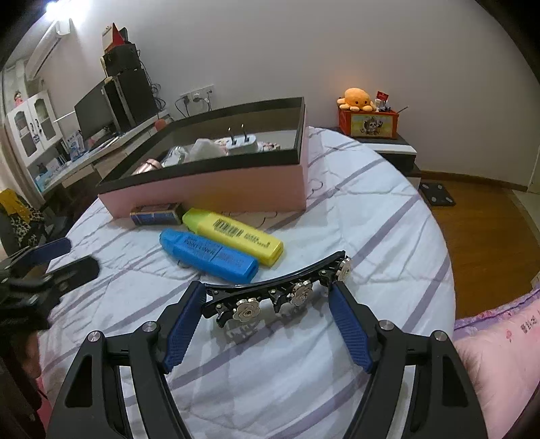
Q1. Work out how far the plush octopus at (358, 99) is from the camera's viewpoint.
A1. roughly 835 mm

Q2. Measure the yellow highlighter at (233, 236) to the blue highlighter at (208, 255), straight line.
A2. roughly 24 mm

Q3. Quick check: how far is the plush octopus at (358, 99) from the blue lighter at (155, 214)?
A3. roughly 1087 mm

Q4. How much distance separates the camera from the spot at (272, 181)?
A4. roughly 169 mm

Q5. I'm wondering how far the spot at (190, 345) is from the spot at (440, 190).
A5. roughly 1713 mm

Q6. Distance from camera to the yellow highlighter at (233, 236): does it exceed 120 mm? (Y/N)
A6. Y

